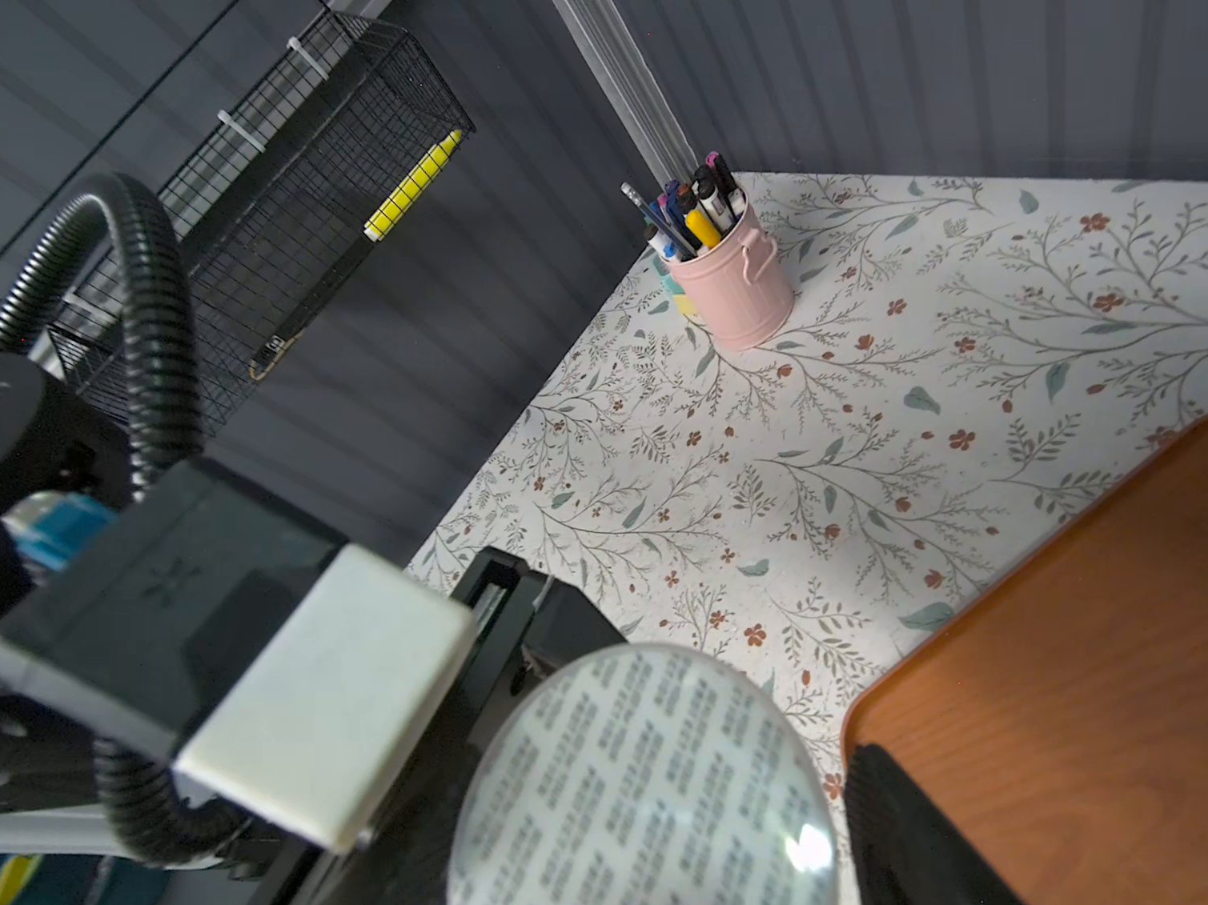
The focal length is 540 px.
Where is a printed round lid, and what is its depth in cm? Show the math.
Position in the image: (644, 838)
Edges: (465, 802), (826, 802)
Span in the image = 826 − 465 = 361 px
Physical span ≈ 5.2 cm
Depth = focal length × physical span / span in the image = 540 × 5.2 / 361 = 7.8 cm
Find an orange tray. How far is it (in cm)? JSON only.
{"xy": [1177, 725], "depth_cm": 26.0}
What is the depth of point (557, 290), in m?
0.756
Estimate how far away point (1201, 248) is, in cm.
35.9
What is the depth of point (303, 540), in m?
0.074
